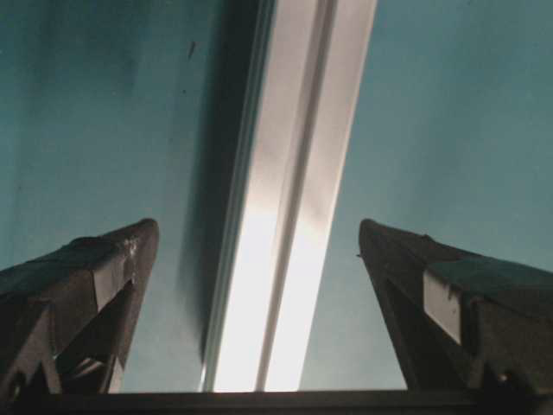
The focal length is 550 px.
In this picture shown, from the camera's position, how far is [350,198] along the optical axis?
0.240 metres

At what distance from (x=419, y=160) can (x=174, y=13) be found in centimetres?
11.9

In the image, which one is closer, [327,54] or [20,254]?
[327,54]

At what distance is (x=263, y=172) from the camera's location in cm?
17.2

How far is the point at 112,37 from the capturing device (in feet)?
0.703

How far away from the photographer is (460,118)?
0.237 m

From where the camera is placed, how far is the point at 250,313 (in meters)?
0.186

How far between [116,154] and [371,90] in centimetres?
10.9

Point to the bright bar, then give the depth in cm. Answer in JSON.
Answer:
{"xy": [290, 217], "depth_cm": 17.9}

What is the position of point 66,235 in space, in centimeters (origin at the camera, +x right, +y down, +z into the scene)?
(-8.5, 1.3, 23.2)

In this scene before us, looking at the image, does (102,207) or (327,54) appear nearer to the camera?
(327,54)

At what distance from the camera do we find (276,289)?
7.30 inches

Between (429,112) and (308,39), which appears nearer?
(308,39)

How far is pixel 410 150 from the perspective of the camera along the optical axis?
23.7cm

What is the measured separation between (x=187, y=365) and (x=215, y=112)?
0.116 m

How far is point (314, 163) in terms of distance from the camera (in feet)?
0.565

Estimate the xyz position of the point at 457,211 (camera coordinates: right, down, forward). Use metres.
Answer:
(0.086, 0.003, 0.248)

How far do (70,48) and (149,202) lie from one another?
2.69 inches
